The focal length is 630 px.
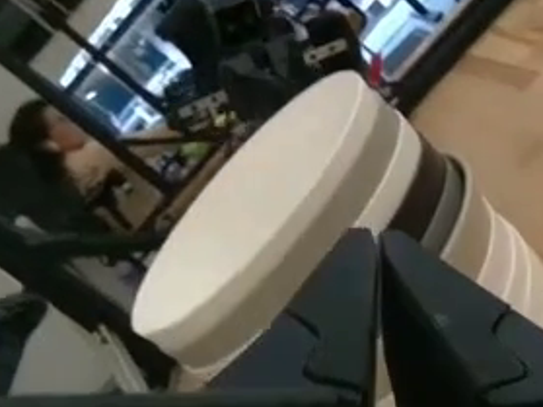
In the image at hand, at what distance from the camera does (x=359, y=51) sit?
1.967 feet

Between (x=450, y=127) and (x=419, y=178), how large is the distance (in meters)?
0.429

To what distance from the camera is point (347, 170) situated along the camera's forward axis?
0.196m

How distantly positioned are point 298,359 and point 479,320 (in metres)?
0.023

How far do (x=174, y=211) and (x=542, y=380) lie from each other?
1848 millimetres

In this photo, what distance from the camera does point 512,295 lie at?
0.219 m

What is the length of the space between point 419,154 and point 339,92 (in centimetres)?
4.4

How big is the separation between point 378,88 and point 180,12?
28.0 cm

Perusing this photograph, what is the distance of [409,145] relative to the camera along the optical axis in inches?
8.40

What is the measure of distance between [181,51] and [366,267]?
57.7 cm

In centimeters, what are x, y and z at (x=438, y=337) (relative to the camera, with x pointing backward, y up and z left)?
(-7.2, -1.5, -1.9)

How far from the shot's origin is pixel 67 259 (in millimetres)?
803

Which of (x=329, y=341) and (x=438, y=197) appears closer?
(x=329, y=341)

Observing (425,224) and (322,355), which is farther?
(425,224)

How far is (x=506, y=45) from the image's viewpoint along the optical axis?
631 mm

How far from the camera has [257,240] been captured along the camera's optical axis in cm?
20.1

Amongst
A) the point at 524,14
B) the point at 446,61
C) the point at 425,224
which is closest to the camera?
the point at 425,224

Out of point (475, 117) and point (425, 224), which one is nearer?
point (425, 224)

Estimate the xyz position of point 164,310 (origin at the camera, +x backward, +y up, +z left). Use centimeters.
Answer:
(-22.5, -3.6, 3.6)

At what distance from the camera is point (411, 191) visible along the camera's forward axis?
20.7cm

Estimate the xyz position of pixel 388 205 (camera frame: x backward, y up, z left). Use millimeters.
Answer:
(-202, 0, -38)

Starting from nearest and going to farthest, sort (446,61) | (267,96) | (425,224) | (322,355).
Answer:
(322,355) < (425,224) < (267,96) < (446,61)

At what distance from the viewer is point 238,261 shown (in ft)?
0.662
